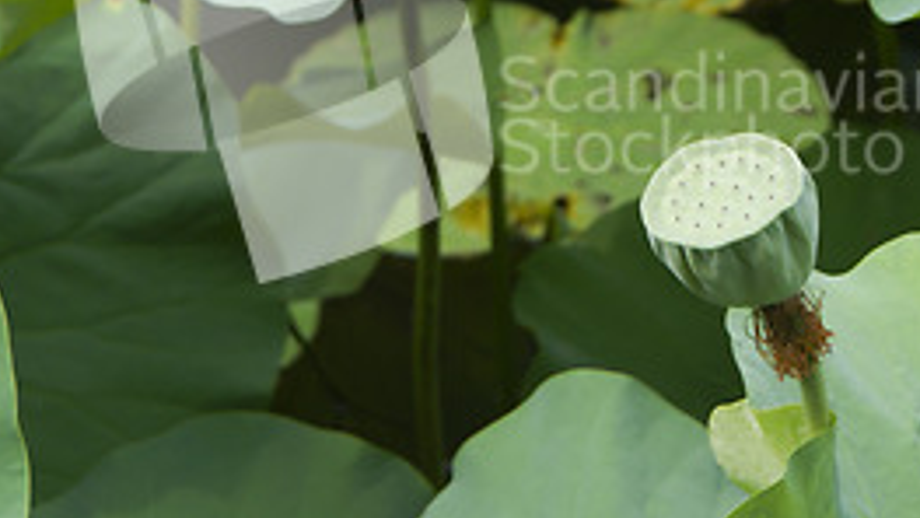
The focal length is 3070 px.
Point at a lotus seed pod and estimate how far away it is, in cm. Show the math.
Position in the image: (732, 218)
Edge pixels: (666, 162), (806, 278)
Size in pixels = √((806 − 666)² + (278 − 162)²) = 182 px
Actual size ≈ 8.2 cm
Distance = focal length × actual size / size in pixels = 3070 × 8.2 / 182 = 138.3 cm
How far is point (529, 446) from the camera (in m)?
1.65
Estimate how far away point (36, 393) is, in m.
1.92
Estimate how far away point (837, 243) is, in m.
1.96
